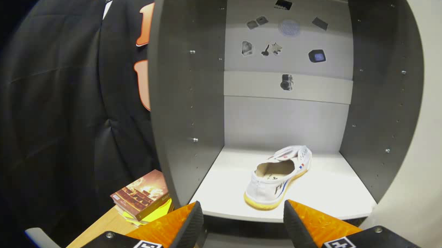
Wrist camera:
Query: distance from camera to the grey shoe cabinet at (184,91), in inches? Just the number.
Result: 10.2
Query: Going by depth from the camera, is the spot at pixel (373,90) the nearer one relative to the spot at pixel (156,33)? Return a boolean.
Result: false
Query: Judging from the image, how far is the grey shoe cabinet at (184,91) from the spot at pixel (280,138), in inches? Just the number.
Result: 12.8
Query: Give me the depth of the spot at pixel (280,138). Report lengths in inches. Just the number.
Result: 18.7
Query: is the spot at pixel (164,163) closer than 22 inches to the camera
Return a boolean.
Result: true
